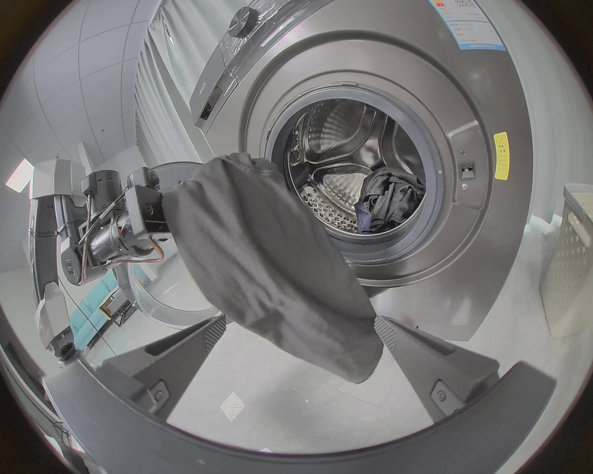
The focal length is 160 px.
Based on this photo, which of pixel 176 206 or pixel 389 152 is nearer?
pixel 176 206

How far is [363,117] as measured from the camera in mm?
365

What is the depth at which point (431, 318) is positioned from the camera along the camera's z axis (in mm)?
283

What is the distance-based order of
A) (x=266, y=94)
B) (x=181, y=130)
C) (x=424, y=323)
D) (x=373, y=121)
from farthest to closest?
(x=181, y=130) → (x=373, y=121) → (x=424, y=323) → (x=266, y=94)

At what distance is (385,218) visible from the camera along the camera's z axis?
0.331m

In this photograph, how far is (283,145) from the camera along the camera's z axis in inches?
11.43

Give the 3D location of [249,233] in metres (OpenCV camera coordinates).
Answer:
(-0.041, -0.002, 0.136)

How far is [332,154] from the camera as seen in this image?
0.498 metres

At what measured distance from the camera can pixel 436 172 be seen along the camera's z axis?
151mm

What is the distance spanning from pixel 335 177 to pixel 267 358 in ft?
2.388

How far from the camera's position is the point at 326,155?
1.689 ft

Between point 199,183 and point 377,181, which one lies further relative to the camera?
point 377,181

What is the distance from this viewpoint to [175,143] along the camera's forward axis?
1.161 m

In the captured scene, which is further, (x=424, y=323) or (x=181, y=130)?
(x=181, y=130)

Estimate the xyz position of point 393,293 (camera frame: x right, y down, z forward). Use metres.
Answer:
(0.216, 0.127, 0.313)

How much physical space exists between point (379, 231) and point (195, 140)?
4.746 ft

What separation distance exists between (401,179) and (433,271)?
9.37 inches

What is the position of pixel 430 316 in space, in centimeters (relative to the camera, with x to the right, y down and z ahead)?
(31.4, 18.8, 28.1)

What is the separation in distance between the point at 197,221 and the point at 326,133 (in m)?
0.503

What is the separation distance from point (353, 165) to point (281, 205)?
16.64 inches

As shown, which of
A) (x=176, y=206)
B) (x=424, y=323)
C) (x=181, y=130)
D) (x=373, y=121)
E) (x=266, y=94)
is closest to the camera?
(x=176, y=206)

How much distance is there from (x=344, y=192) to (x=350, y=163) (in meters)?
0.121

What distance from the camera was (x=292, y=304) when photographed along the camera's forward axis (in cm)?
14.5
